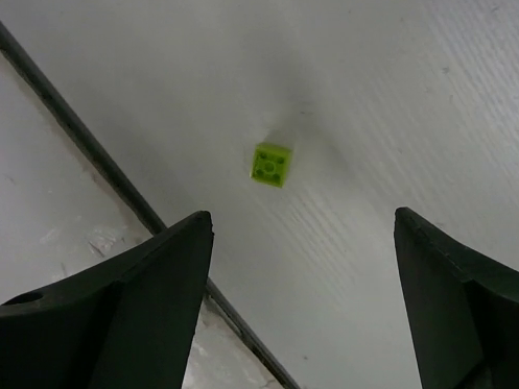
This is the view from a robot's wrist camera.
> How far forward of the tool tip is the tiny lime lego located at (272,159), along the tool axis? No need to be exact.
I'd say 4 cm.
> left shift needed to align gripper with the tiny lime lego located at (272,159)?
yes
